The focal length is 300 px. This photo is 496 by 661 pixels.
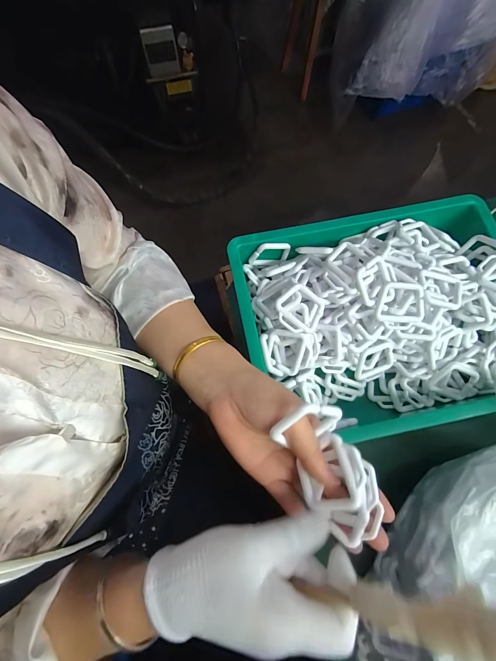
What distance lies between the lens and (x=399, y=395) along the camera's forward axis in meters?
0.384

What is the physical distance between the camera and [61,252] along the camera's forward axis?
200 mm

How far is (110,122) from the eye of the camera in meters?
1.286

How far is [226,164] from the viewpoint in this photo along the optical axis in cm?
143.9

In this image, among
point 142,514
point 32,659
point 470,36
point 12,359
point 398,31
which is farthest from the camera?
point 470,36

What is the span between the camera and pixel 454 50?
1.380m

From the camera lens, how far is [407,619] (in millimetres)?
158

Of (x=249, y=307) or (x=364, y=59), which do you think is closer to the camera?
(x=249, y=307)

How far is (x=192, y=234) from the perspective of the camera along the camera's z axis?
4.861 ft

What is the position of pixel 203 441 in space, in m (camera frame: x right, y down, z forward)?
(-0.093, 0.233, 0.631)

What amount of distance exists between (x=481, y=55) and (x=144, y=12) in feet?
4.937

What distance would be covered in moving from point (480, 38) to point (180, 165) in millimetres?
1451

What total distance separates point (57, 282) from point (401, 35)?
1.634 metres

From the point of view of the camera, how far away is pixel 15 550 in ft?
0.575

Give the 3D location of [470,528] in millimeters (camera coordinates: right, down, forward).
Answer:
(150, 134, 202)

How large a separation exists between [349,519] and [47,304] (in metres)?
0.252

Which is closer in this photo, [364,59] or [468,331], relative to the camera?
[468,331]

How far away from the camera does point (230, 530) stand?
216mm

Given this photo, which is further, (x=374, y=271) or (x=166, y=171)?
(x=166, y=171)

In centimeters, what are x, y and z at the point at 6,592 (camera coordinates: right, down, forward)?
(-14.6, 15.9, 18.1)

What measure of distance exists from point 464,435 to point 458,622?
27.6 cm

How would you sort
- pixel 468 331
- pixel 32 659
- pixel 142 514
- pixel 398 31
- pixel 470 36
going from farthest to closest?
1. pixel 470 36
2. pixel 398 31
3. pixel 468 331
4. pixel 142 514
5. pixel 32 659

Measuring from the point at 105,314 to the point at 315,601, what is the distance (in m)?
0.242
